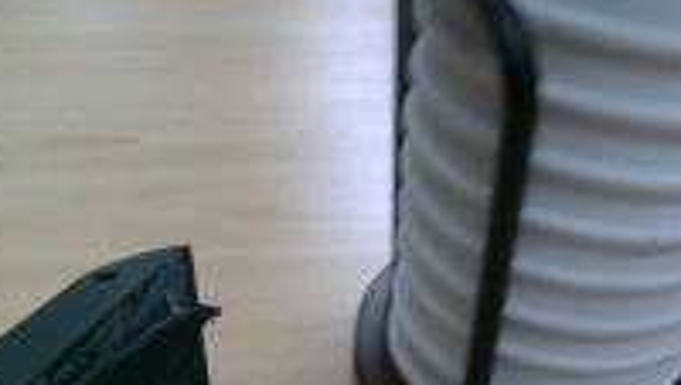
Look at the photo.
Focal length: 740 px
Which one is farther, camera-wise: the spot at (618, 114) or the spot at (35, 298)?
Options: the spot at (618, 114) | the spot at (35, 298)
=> the spot at (35, 298)
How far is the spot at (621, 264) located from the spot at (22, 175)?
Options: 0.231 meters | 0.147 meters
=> 0.231 meters
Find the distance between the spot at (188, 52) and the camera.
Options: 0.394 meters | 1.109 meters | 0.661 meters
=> 0.394 meters
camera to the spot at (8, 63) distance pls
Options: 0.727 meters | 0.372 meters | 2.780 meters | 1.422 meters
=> 0.372 meters
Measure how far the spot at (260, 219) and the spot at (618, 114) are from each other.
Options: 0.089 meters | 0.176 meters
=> 0.176 meters
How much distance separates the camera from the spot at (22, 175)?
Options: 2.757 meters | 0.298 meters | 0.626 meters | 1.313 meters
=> 0.298 meters
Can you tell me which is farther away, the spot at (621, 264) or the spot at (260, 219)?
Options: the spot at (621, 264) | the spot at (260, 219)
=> the spot at (260, 219)
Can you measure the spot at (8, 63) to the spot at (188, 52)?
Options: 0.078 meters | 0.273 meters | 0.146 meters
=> 0.078 meters
